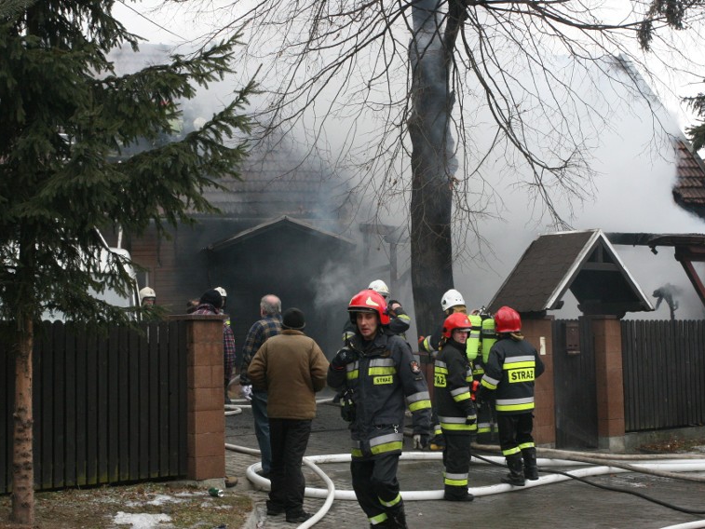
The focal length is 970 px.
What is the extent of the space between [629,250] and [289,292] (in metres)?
6.66

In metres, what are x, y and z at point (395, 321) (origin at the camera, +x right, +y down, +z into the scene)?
(0.31, 0.41, 6.98)

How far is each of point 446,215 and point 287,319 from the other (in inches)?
226

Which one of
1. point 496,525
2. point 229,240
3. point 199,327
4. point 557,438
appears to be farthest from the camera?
point 229,240

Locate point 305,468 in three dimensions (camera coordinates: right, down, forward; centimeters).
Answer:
(-48, 208, 986)

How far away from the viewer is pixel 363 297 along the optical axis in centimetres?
662

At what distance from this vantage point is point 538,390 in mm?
11550

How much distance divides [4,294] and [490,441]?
21.3ft

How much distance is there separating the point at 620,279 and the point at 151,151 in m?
7.87

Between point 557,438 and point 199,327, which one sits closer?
point 199,327

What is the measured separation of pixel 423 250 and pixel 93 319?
270 inches

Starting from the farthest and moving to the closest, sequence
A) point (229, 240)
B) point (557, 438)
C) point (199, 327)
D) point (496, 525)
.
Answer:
point (229, 240)
point (557, 438)
point (199, 327)
point (496, 525)

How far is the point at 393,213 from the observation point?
14.7 metres

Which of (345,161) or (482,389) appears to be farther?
(345,161)

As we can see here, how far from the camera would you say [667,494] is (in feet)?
29.3

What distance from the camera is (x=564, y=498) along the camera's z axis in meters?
8.71

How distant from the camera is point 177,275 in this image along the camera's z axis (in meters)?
18.2

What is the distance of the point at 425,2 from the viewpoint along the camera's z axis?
13.7 metres

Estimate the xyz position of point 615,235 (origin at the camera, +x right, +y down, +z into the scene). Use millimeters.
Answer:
(4466, -499, 16506)

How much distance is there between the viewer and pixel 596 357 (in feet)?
40.1

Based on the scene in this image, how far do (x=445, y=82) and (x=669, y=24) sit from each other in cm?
291

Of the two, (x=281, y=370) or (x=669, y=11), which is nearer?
(x=281, y=370)

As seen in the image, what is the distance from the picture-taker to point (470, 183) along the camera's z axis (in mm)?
13284
